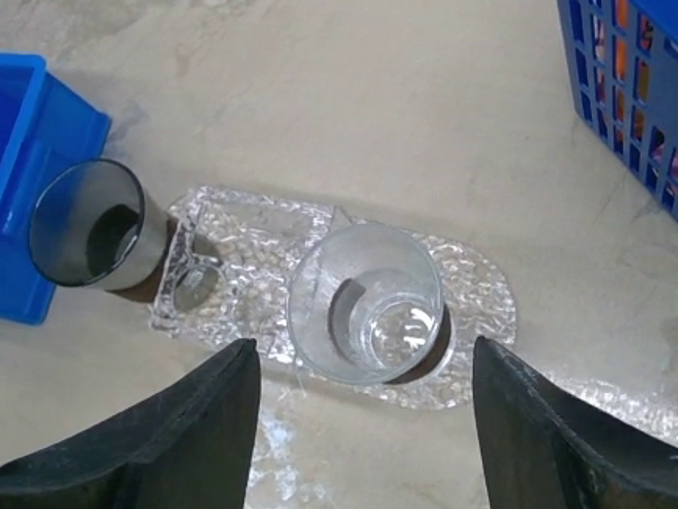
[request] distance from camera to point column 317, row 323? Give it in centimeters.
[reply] 34.5 centimeters
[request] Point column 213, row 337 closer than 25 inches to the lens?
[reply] Yes
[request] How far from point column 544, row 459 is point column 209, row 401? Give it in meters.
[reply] 0.054 meters
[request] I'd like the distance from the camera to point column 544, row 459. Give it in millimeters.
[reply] 85 millimeters
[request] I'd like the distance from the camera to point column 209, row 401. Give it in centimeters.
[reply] 10.3 centimeters
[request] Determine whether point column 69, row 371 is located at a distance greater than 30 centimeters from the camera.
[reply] Yes
